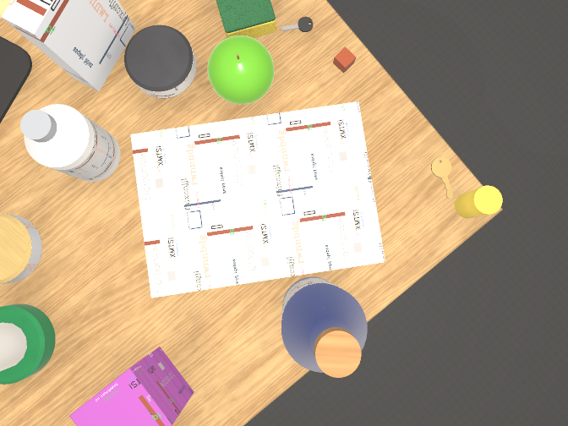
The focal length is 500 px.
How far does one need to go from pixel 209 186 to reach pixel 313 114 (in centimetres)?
16.3

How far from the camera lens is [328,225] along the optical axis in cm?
63.3

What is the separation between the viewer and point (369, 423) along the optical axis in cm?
128.3

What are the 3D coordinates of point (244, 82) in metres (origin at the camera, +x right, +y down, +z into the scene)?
(-0.046, -0.152, 0.580)

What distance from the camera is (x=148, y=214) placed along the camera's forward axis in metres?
0.634

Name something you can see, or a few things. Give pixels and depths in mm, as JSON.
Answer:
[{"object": "bottle", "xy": [323, 327], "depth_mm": 356}, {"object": "box", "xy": [74, 34], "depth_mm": 540}, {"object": "key", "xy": [300, 25], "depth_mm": 652}]

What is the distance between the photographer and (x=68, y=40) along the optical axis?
53.5cm

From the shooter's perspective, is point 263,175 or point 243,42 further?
point 263,175

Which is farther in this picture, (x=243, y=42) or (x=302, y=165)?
(x=302, y=165)

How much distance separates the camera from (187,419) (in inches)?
24.12

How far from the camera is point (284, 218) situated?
2.078 ft

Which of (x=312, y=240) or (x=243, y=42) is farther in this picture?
(x=312, y=240)

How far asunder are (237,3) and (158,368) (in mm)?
445

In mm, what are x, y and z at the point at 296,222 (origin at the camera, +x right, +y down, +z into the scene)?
(16, 12, 633)

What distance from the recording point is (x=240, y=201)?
2.085ft

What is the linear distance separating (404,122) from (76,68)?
40.2 cm

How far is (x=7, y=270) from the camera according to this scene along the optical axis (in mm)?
594

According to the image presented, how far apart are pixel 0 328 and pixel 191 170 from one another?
0.280 meters
